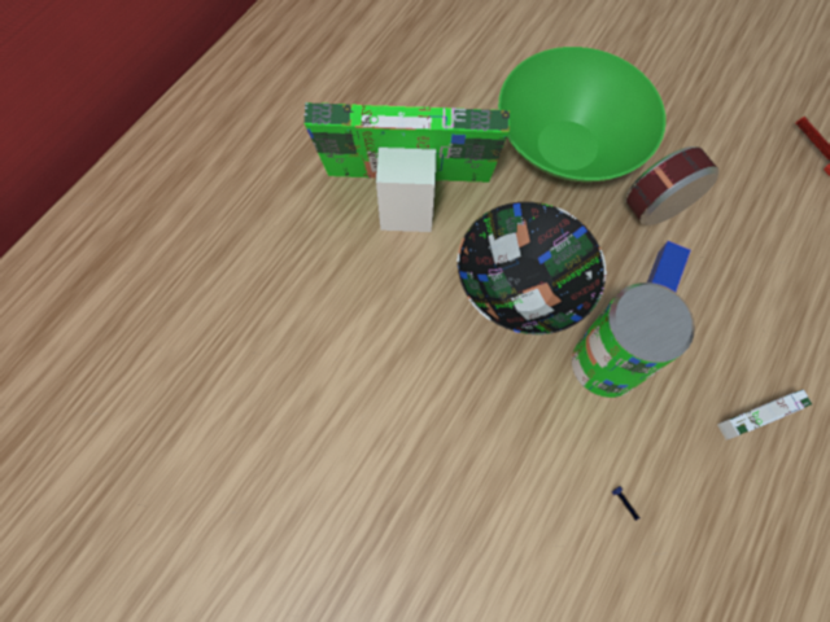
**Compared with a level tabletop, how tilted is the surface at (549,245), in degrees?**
45

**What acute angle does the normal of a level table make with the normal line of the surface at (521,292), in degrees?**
0

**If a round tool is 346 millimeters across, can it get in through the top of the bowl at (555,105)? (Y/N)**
N

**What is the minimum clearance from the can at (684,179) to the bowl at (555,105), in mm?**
9

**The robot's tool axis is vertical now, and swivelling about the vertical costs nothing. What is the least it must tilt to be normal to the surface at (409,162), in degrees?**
0

